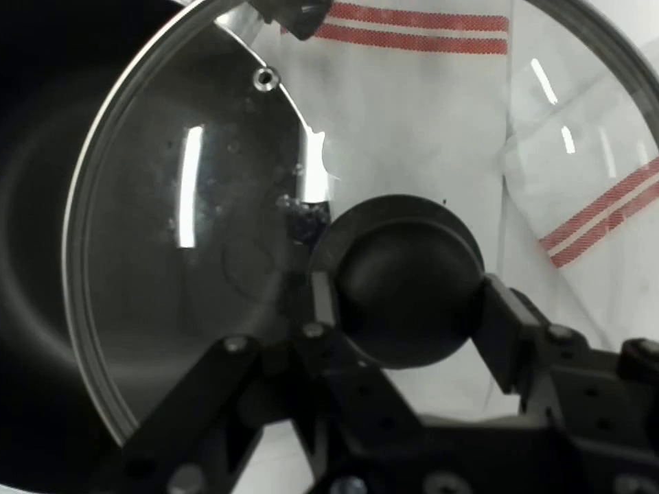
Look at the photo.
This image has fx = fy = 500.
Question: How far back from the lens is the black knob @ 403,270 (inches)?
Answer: 6 inches.

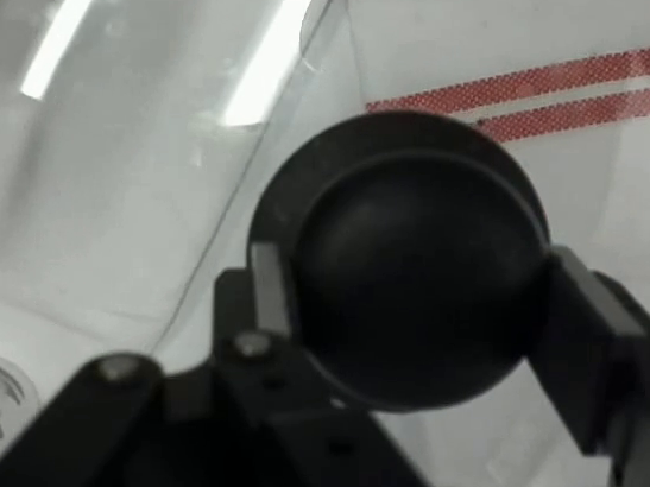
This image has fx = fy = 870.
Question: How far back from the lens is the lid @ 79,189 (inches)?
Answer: 13 inches.

